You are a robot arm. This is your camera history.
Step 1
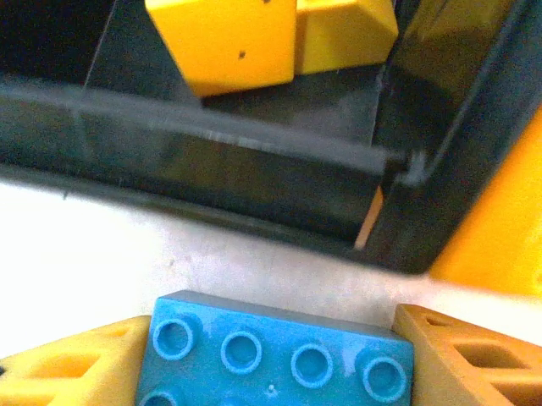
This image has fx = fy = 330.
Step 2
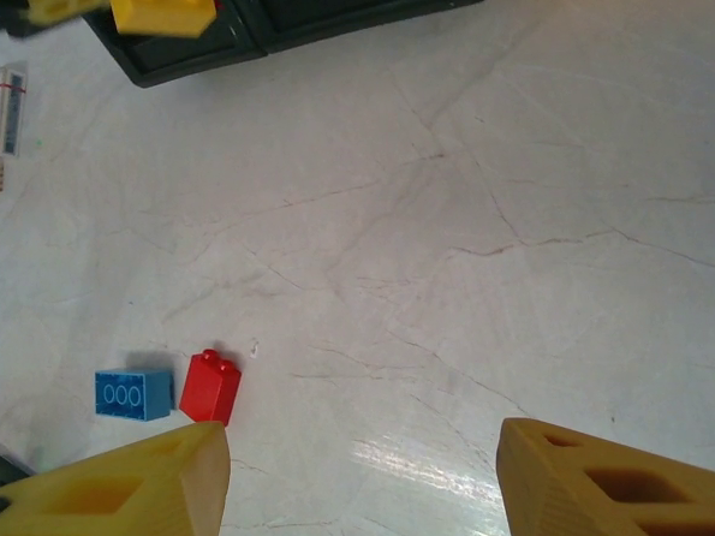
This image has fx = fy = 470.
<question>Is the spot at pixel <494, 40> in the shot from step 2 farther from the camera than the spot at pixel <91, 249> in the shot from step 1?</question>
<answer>yes</answer>
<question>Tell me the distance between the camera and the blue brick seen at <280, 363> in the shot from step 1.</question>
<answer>approx. 7.5cm</answer>
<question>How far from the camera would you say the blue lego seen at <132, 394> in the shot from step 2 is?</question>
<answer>approx. 32.4cm</answer>
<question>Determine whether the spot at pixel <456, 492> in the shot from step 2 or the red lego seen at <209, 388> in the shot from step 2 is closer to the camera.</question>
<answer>the spot at pixel <456, 492> in the shot from step 2</answer>
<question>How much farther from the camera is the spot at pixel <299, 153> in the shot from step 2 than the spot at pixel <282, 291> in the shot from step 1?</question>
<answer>17.5cm</answer>
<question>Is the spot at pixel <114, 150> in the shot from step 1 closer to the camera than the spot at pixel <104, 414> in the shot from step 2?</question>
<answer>yes</answer>
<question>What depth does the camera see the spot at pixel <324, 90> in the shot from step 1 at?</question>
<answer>approx. 10.8cm</answer>
